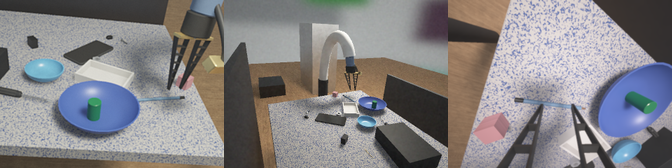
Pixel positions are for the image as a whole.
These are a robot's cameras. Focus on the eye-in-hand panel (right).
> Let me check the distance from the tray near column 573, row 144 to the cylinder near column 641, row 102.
7.4 inches
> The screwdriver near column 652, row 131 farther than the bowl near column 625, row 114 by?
1.8 inches
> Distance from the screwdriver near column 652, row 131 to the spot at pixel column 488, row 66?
42.6 inches
